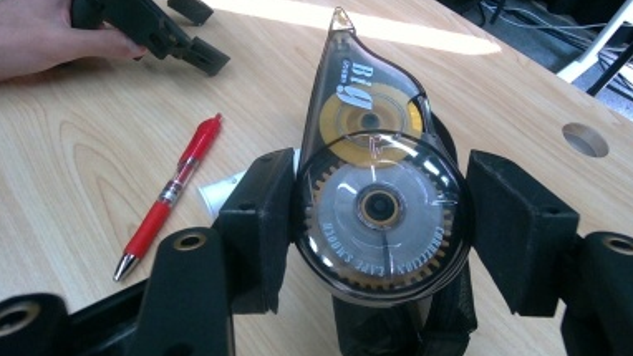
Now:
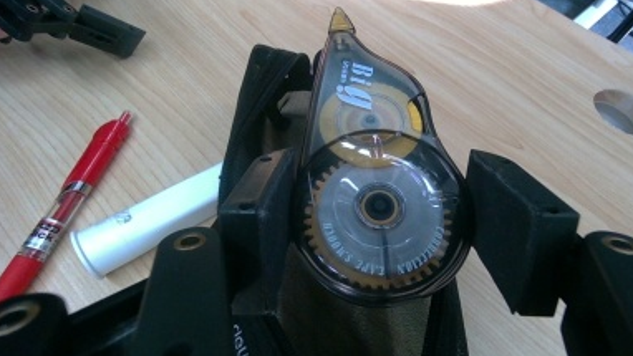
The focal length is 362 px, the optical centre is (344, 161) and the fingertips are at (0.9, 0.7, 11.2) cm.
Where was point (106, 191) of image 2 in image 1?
[207, 168]
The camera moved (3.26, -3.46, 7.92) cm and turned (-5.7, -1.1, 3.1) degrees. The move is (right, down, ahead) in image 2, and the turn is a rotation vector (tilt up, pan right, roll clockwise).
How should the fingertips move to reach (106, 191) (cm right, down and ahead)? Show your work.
In image 1: (207, 168)
Lens distortion: small
With the camera's turn undone = (207, 168) rotated by (5.7, 1.1, -3.1) degrees = (214, 139)
Parallax in x = 214 - 106 = 108 px
Pixels from centre = 214 - 344 = -130 px
Depth = (focal length · move right - pixels from centre · move ahead) / parallax = (362 · 3.26 - (-130) · 7.92) / 108 = (1180.12 - (-1029.6)) / 108 = 2209.72 / 108 = 20.5 cm
Right of the camera = (x - centre x) · depth / focal length = (106 - 344) · 20.5 / 362 = -13.5 cm
Down from the camera = (y - centre y) · depth / focal length = (191 - 161) · 20.5 / 362 = 1.7 cm
Offset = (right, down, depth) - fingertips = (-13.5, 1.7, 20.5) - (0.9, 0.7, 11.2) = (-14.4, 1.0, 9.3) cm
Between the fingers? no
